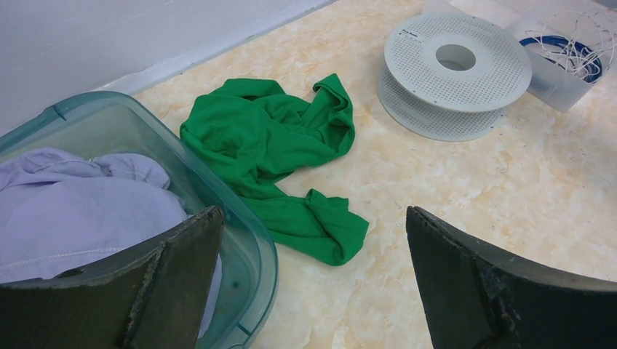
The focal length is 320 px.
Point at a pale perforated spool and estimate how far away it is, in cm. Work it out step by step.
Pixel: (440, 123)
Opposite edges: (378, 92), (488, 132)
Size in the image = √((488 − 378)² + (132 − 92)²) = 117 px
True size ≈ 17.1 cm
Distance from the camera = focal length × true size / size in the image = 320 × 17.1 / 117 = 46.8 cm
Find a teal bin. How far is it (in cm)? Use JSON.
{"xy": [99, 123], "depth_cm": 40.0}
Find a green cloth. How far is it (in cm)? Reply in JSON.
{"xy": [260, 134], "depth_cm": 39.0}
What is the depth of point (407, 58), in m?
0.434
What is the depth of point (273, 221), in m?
0.365
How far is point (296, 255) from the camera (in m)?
0.369
